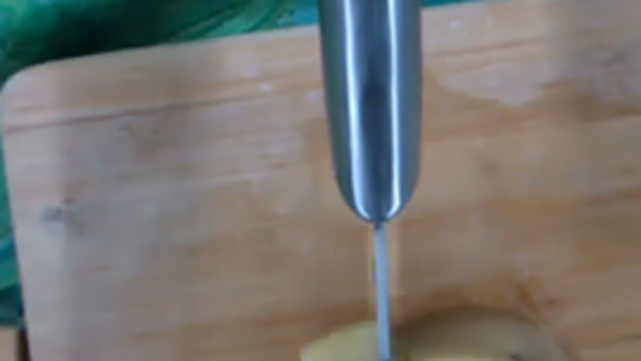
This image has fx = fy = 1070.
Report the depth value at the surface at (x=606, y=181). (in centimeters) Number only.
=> 26.8
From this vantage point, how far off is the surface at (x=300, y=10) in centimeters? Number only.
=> 28.5
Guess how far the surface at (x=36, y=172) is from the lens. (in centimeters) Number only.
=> 28.2
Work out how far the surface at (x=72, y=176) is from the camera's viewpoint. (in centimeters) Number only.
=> 28.1
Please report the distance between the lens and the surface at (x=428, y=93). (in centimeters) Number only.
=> 27.2
